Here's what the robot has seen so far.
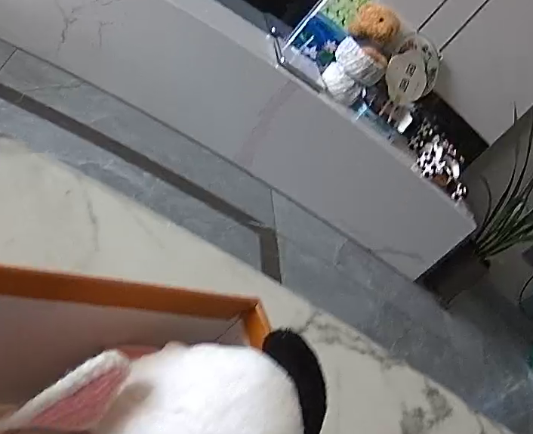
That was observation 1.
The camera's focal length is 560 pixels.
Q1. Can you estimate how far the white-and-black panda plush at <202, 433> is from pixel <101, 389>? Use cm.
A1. around 4.1 centimeters

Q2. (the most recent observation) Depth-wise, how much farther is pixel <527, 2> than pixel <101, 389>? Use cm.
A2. around 134.4 centimeters

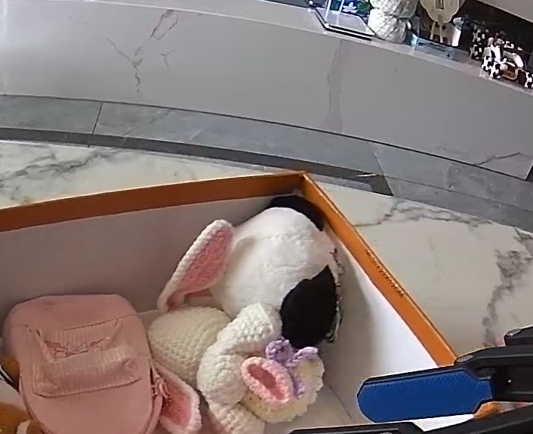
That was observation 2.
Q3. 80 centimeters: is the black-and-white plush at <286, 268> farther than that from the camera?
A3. no

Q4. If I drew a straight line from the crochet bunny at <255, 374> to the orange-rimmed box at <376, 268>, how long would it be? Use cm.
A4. around 9.6 centimeters

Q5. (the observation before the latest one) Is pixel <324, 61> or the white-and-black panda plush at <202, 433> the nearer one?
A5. the white-and-black panda plush at <202, 433>

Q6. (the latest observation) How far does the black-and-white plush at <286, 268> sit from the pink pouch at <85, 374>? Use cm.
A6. around 13.2 centimeters

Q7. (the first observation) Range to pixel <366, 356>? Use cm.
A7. around 53.2 centimeters

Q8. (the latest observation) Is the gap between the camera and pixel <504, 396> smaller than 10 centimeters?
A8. no

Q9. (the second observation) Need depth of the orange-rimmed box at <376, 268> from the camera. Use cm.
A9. around 33.5 centimeters

